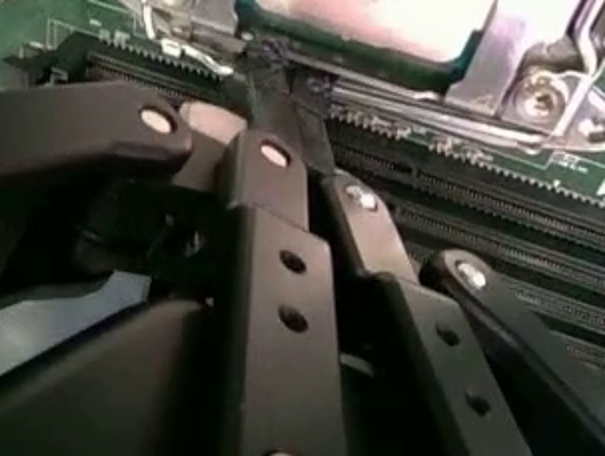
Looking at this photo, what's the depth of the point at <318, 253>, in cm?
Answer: 9.8 cm
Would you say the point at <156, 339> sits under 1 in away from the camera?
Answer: no
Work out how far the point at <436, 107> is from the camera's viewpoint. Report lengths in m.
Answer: 0.151 m
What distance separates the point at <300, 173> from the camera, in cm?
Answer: 11.9 cm
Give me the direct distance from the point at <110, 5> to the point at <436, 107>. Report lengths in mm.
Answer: 68 mm
